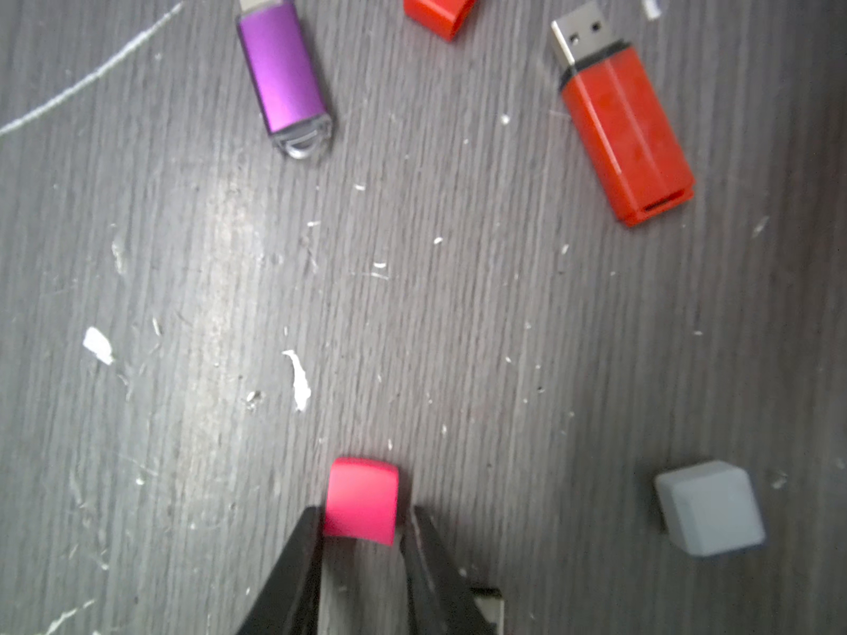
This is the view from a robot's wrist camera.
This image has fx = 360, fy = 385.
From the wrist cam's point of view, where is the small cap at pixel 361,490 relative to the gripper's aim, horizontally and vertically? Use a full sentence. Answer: The lateral and vertical move bringing the gripper in line with the small cap at pixel 361,490 is 0.003 metres to the left and 0.013 metres up.
